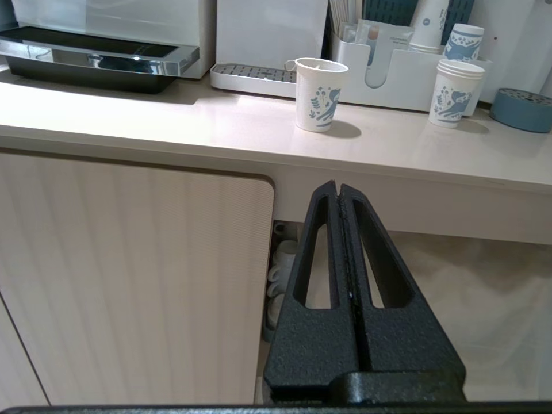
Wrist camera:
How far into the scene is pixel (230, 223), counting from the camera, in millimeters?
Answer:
526 millimeters
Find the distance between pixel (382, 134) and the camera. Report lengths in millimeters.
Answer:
571 millimeters
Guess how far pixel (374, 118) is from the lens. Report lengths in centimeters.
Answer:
63.1 centimeters
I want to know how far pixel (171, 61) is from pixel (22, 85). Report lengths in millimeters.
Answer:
225 millimeters
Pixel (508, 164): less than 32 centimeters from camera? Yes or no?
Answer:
no
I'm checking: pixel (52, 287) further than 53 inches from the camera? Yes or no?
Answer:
no
